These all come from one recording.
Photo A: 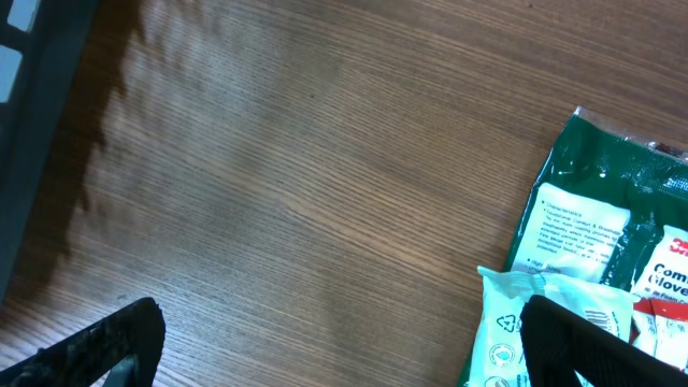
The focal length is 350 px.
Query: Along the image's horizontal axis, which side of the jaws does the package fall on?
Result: Right
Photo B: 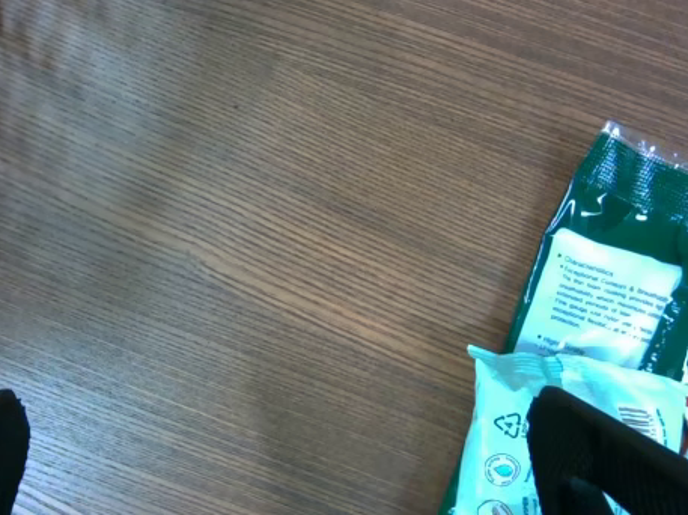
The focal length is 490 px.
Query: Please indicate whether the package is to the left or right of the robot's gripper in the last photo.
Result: Right
